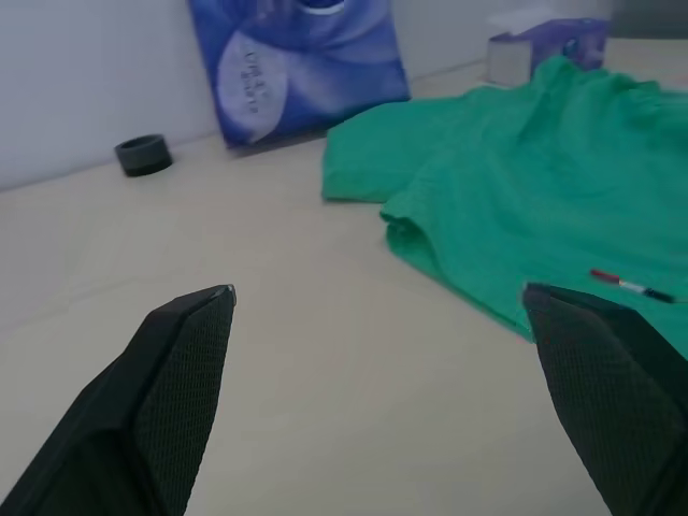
nearer of pixel 221,19 and pixel 415,213 = pixel 415,213
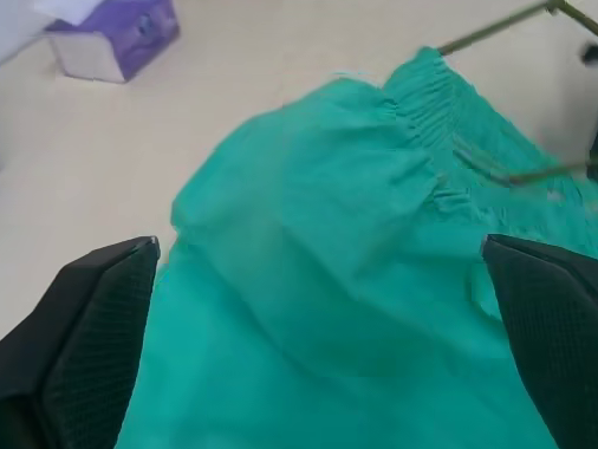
nearer of pixel 346,383 and pixel 63,53 = pixel 346,383
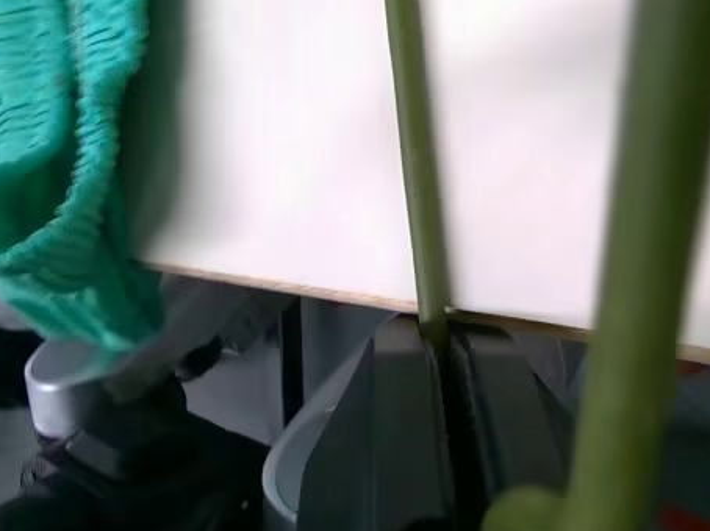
nearer of pixel 183,503 and pixel 371,431 = pixel 371,431
